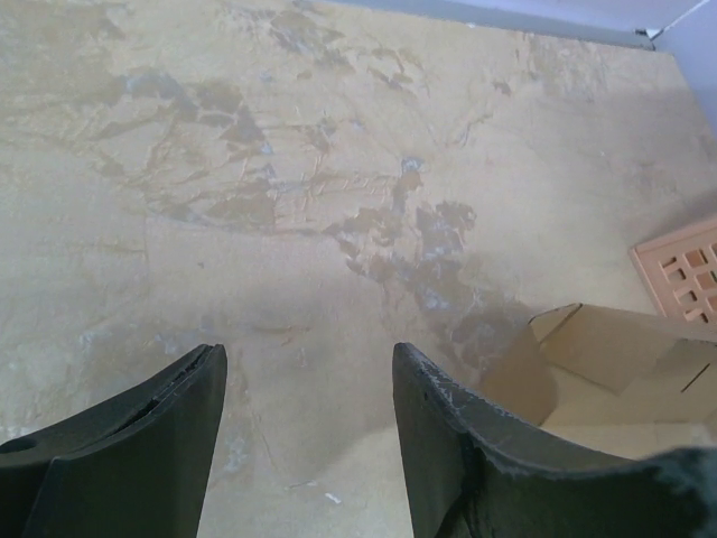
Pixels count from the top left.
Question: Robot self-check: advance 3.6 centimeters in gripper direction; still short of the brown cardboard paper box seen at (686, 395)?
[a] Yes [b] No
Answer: a

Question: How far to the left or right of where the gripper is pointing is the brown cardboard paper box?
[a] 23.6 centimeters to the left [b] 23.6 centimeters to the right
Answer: b

